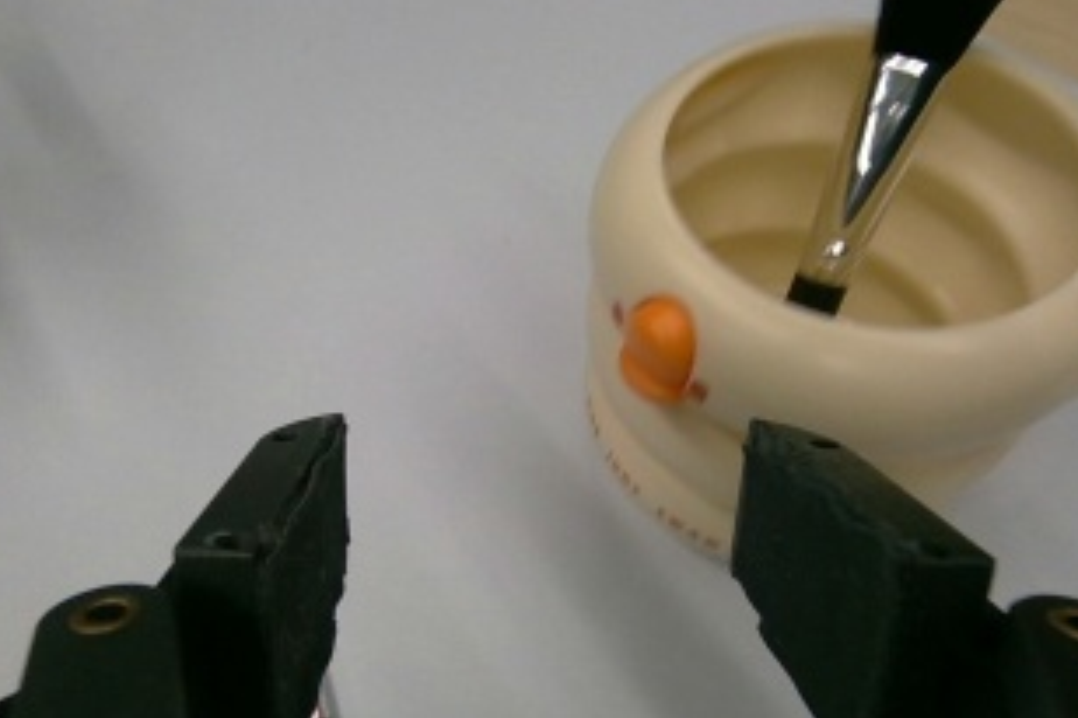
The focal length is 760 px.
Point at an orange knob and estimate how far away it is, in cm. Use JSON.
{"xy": [659, 348], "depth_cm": 13.9}
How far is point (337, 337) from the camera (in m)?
0.26
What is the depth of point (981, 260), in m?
0.18
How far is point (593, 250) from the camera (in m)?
0.16
